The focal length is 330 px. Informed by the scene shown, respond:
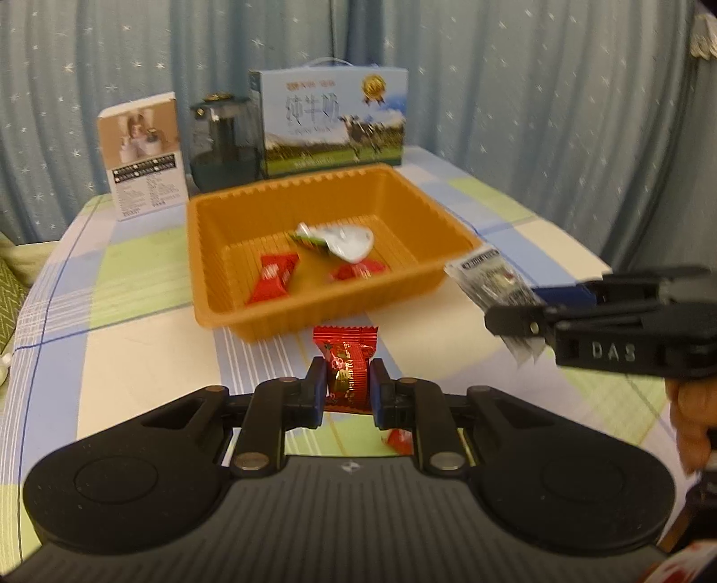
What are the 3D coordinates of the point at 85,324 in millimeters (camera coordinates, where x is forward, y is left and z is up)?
(288, 298, -45)

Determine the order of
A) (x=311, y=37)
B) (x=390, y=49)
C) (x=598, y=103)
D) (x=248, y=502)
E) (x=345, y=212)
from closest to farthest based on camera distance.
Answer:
(x=248, y=502), (x=345, y=212), (x=311, y=37), (x=390, y=49), (x=598, y=103)

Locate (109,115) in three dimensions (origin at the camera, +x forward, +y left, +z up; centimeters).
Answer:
(36.5, 36.8, 25.7)

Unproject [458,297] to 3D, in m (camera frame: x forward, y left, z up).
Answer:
(0.352, -0.118, -0.014)

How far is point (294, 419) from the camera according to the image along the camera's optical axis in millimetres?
94

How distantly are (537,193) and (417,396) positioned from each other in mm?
1177

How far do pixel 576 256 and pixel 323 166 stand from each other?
45.7 cm

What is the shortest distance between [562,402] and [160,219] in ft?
1.903

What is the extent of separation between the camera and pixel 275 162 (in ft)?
1.773

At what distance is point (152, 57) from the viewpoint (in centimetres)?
57.4

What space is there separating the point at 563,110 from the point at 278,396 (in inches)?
45.54

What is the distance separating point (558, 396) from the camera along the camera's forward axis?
0.249 metres

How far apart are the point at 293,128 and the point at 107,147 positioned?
0.315 meters

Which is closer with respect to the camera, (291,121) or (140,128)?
(140,128)

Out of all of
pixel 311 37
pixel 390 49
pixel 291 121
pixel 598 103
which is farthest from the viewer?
pixel 598 103

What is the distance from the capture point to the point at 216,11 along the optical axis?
539 millimetres

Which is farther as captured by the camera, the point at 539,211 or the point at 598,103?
the point at 539,211

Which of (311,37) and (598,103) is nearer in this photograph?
(311,37)

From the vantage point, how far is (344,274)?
1.101 ft

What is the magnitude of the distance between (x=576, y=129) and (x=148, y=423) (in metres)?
1.231

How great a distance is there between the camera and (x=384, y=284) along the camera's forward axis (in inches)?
10.75

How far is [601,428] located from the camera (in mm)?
218

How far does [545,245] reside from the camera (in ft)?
1.457
